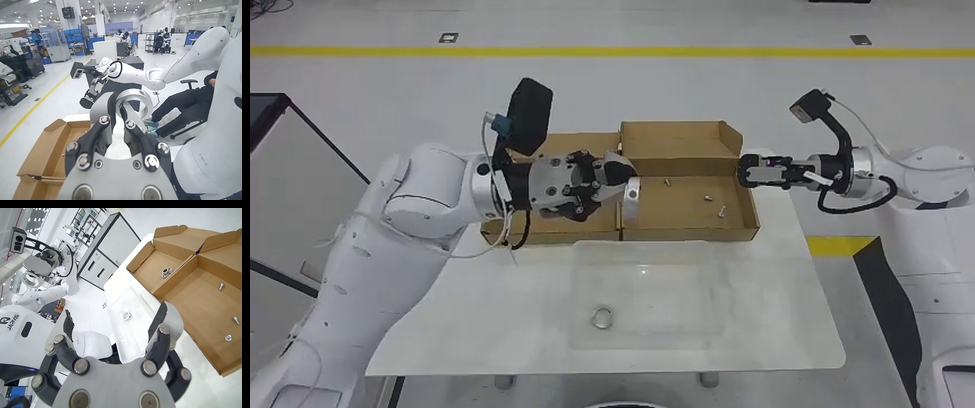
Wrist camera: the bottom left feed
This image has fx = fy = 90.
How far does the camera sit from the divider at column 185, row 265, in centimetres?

32.6 cm.

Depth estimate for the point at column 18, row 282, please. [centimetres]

Roughly 469.1 cm.

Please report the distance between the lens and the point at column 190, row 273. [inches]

14.1 in, roughly.

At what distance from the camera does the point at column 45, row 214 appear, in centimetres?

Estimated at 406.1 cm.

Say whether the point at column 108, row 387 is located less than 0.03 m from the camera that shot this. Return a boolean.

False

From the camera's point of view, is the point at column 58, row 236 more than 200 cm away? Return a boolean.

True

